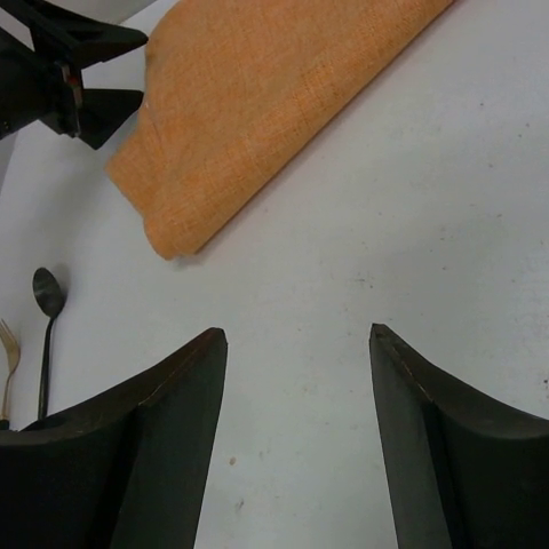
Q1. Going to the dark spoon at <50, 296> and then back again, does the gripper move leftward first, in the camera's view?
A1. Yes

Q2. Which way should the dark spoon at <50, 296> slide to reach the nearer side edge of the photo, left or right?
A2. Left

